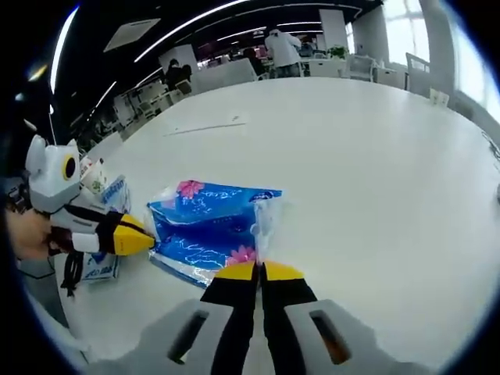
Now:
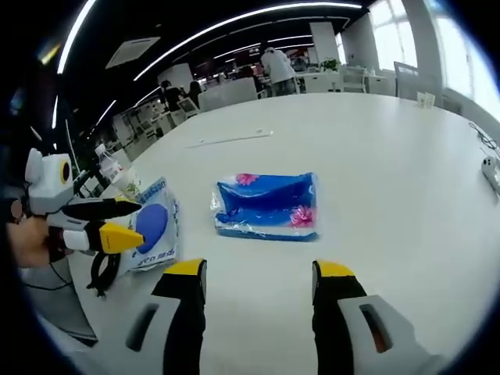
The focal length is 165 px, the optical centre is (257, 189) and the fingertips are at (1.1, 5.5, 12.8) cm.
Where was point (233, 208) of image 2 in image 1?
[168, 234]
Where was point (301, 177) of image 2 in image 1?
[242, 207]
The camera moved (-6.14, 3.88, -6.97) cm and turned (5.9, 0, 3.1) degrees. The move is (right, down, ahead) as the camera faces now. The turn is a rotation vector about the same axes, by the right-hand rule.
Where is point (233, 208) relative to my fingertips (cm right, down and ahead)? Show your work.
Same point in image 1: (168, 234)
Lens distortion: too large to triangulate
Depth by eye ≈ 22.1 cm
Right of the camera = (x − centre x) × depth ÷ focal length = (233 − 257) × 22.1 ÷ 165 = -3.2 cm
Down from the camera = (y − centre y) × depth ÷ focal length = (208 − 189) × 22.1 ÷ 165 = 2.5 cm
From the fingertips = (right, down, depth) − fingertips = (-3.2, 2.5, 22.1) − (1.1, 5.5, 12.8) = (-4.3, -3.0, 9.3) cm
If I closed now, would that point be between the fingertips? no
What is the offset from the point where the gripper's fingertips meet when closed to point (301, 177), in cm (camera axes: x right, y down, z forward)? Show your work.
Same point in image 1: (242, 207)
Lens distortion: small
Corrected for the turn = (242, 207) rotated by (-5.9, 0, -3.1) degrees = (243, 225)
Parallax in x = 243 − 301 = -58 px
Pixels from centre = 243 − 257 = -14 px
Depth = (focal length × move right − pixels from centre × move ahead) ÷ parallax = (165 × (-6.14) − (-14) × (-6.97)) ÷ (-58) = (-1013.1 − 97.58) ÷ (-58) = -1110.68 ÷ (-58) = 19.1 cm
Right of the camera = (x − centre x) × depth ÷ focal length = (301 − 257) × 19.1 ÷ 165 = 5.1 cm
Down from the camera = (y − centre y) × depth ÷ focal length = (177 − 189) × 19.1 ÷ 165 = -1.4 cm
From the fingertips = (right, down, depth) − fingertips = (5.1, -1.4, 19.1) − (1.1, 5.5, 12.8) = (4.0, -6.9, 6.3) cm
If I closed now, would that point be between the fingertips? no
